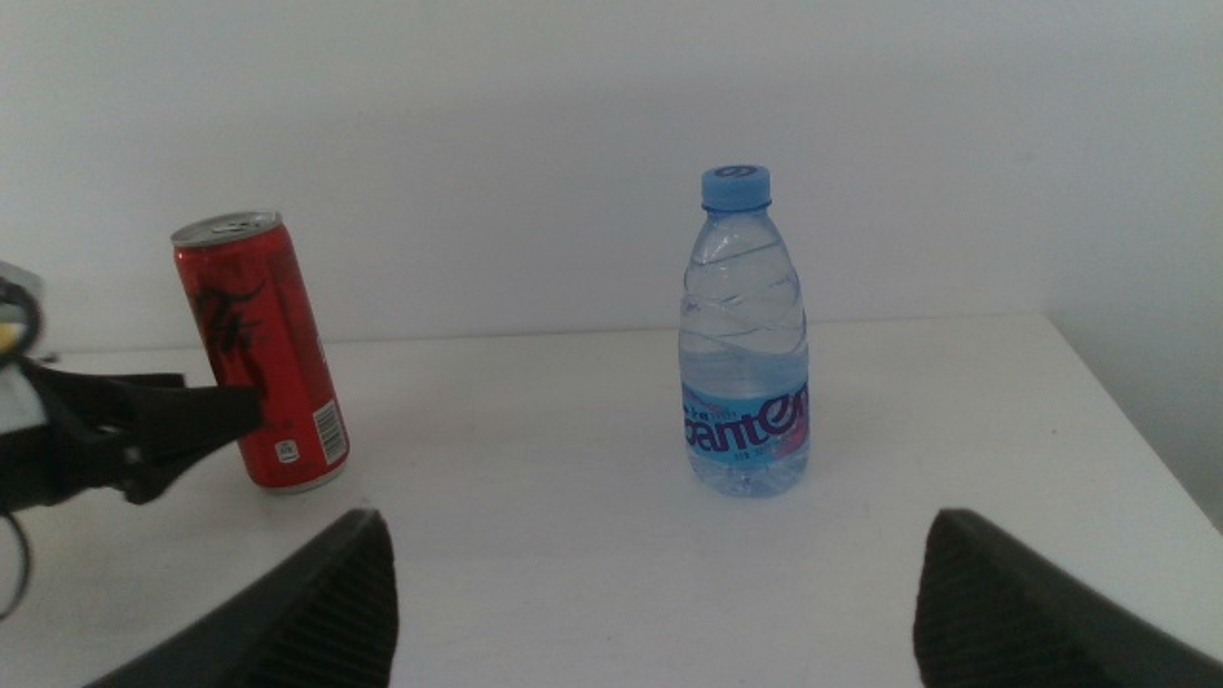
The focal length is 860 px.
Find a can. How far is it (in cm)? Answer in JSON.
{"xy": [262, 354], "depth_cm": 44.3}
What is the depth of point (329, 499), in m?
0.477
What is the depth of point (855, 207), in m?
0.593
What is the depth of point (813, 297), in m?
0.627
